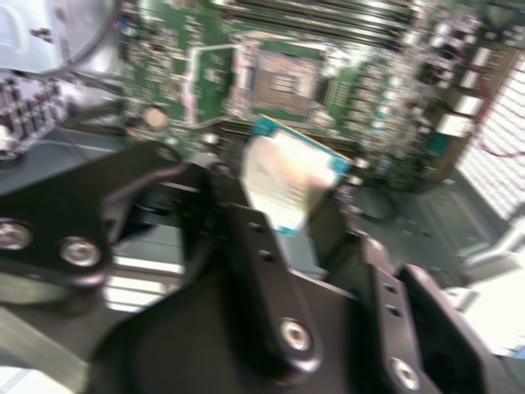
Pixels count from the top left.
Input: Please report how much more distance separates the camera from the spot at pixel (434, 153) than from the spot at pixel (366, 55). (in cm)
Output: about 4.3cm
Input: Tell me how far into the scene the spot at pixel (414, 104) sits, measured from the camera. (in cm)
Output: about 29.0cm
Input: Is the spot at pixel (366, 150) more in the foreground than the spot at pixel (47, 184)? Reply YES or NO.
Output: NO
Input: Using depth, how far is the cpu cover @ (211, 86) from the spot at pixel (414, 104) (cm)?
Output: about 18.3cm
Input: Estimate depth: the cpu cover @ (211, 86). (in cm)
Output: about 29.0cm
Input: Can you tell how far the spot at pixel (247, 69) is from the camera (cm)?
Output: about 27.6cm
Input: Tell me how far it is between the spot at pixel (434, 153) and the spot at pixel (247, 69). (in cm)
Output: about 19.6cm
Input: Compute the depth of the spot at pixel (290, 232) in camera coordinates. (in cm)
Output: about 15.9cm
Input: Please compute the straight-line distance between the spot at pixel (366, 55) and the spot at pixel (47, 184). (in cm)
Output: about 26.7cm
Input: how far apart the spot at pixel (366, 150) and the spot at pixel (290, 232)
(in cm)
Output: about 18.4cm
